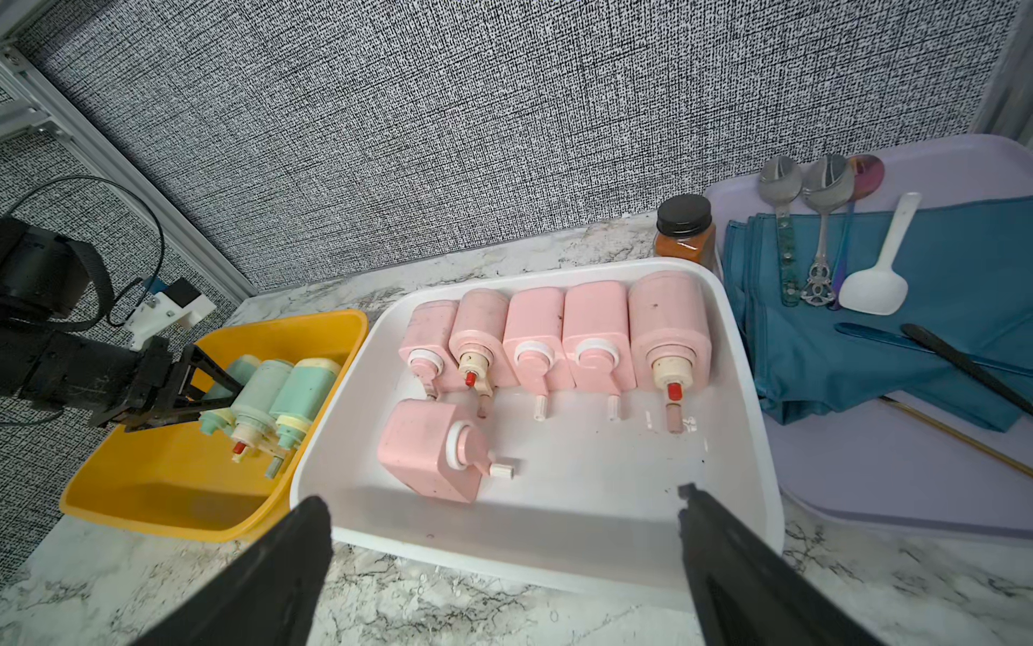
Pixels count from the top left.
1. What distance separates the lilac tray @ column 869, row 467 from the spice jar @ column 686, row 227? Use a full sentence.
The vector from the lilac tray @ column 869, row 467 to the spice jar @ column 686, row 227 has a length of 0.198 meters.
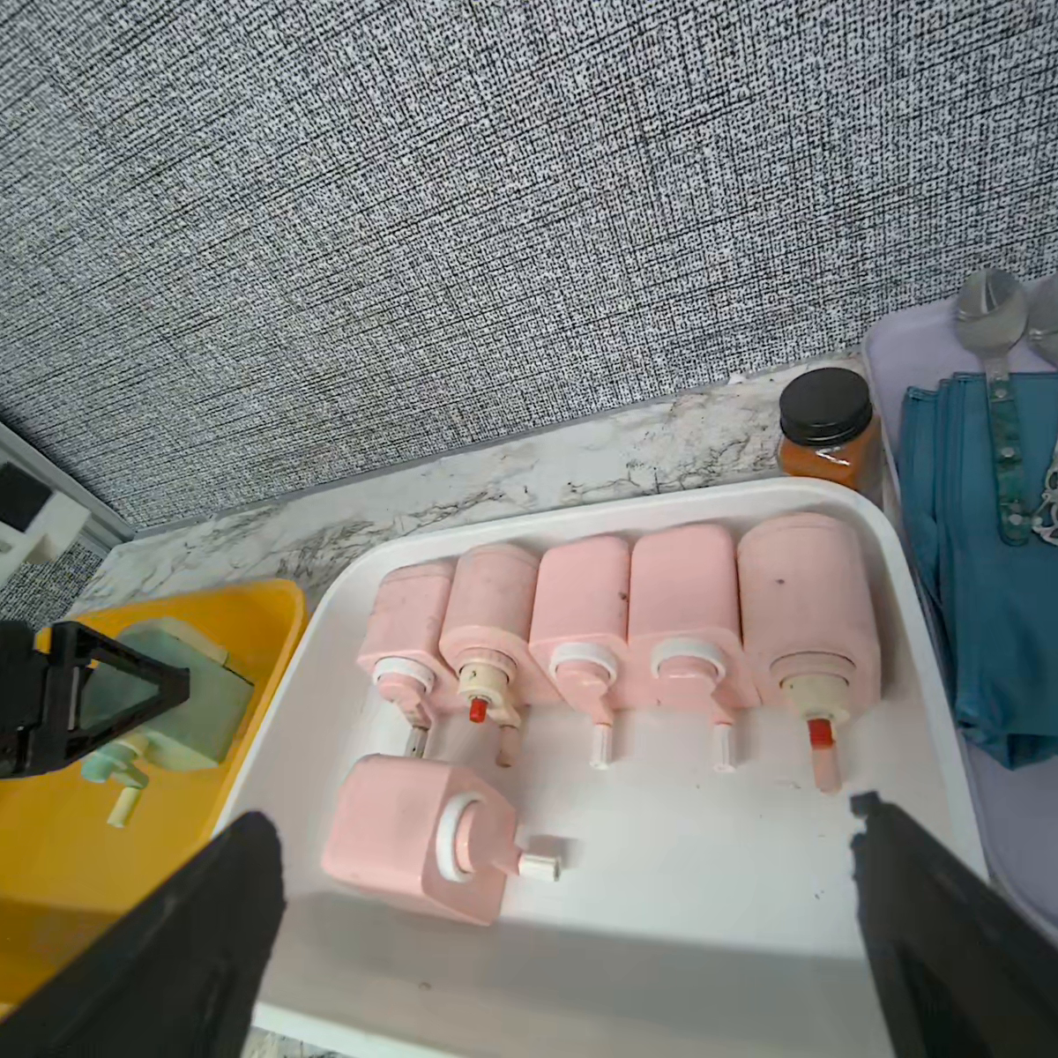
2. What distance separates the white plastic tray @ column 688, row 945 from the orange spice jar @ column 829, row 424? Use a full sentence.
The vector from the white plastic tray @ column 688, row 945 to the orange spice jar @ column 829, row 424 has a length of 0.237 meters.
